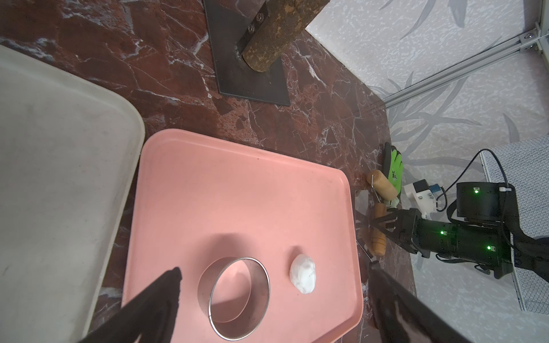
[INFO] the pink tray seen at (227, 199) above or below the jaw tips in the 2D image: above
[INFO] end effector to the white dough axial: 117 millimetres
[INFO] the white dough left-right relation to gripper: right
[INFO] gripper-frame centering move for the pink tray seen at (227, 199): 57 millimetres to the left, 51 millimetres down
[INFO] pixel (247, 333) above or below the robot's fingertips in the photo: below
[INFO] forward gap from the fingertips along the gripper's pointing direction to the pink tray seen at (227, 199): 139 millimetres
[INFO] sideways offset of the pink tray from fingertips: 57 millimetres to the left
